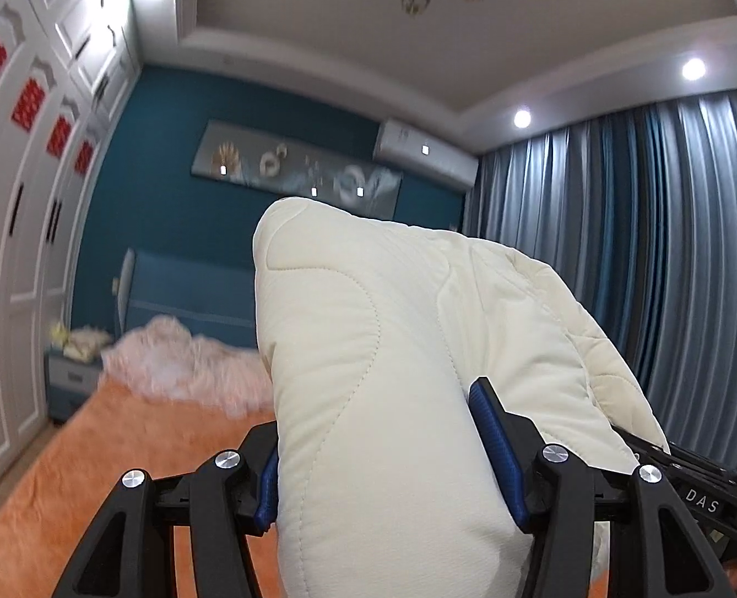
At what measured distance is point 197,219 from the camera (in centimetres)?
183.1

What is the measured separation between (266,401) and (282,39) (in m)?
2.095

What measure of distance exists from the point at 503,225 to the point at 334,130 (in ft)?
4.414

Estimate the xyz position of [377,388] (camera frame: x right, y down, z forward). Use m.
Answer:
(0.002, 0.026, 0.096)

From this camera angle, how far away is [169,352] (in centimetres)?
137.3

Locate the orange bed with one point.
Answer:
(88, 514)

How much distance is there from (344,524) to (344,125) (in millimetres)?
2492

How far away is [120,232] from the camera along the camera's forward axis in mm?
1650

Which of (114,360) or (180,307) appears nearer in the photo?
(114,360)

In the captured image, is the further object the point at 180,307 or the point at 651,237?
the point at 180,307

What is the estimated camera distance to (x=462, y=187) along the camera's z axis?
2.507 meters

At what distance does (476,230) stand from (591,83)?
1.384 meters

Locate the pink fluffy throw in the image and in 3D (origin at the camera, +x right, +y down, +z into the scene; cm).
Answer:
(187, 371), at (-82.4, 32.1, 135.9)

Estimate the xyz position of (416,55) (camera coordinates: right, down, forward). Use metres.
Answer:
(0.256, -1.452, 1.631)

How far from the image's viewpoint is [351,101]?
2.087 m

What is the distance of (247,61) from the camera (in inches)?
67.03

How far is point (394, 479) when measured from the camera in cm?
7.3

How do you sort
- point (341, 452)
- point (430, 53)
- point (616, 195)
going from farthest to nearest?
1. point (430, 53)
2. point (616, 195)
3. point (341, 452)

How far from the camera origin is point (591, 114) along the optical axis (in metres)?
1.464
